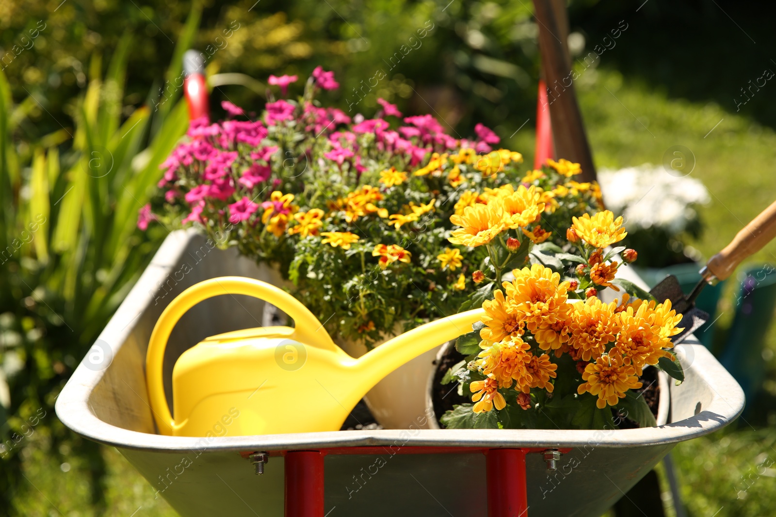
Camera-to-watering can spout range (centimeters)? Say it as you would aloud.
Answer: one hundred eight centimetres
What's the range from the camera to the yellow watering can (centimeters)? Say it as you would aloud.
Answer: one hundred seven centimetres
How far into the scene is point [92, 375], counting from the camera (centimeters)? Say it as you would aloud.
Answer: one hundred nine centimetres
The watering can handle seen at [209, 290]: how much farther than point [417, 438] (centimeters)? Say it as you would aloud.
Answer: eighteen centimetres
